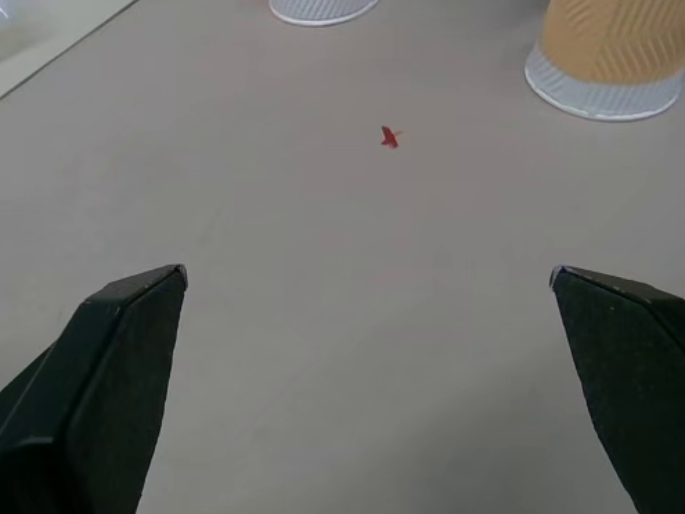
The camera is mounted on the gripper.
closer: the spot at pixel (633, 29) or the spot at pixel (680, 477):
The spot at pixel (680, 477).
nearer item, the spot at pixel (67, 111) vs the spot at pixel (115, 470):
The spot at pixel (115, 470).
the spot at pixel (608, 81) depth (from camera):
26.4 centimeters.
depth to the spot at pixel (594, 114):
26.5 centimeters.
distance camera to the spot at pixel (82, 176):
27.0 centimeters.
